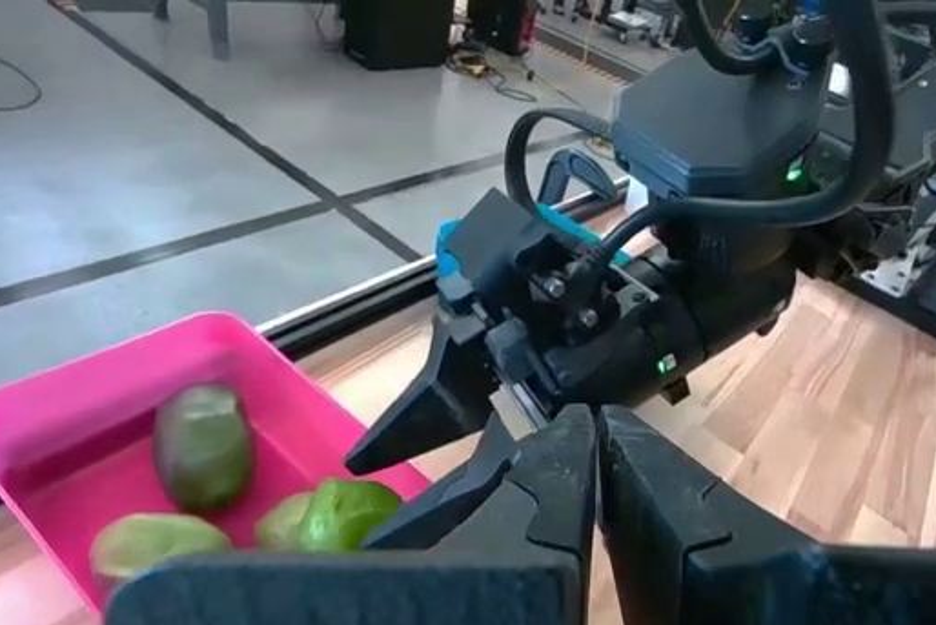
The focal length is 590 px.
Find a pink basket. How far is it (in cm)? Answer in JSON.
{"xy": [55, 430], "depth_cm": 28.6}
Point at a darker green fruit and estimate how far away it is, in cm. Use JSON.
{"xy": [204, 452], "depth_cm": 28.3}
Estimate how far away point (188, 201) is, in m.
1.994
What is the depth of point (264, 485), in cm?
32.3
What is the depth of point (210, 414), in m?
0.292
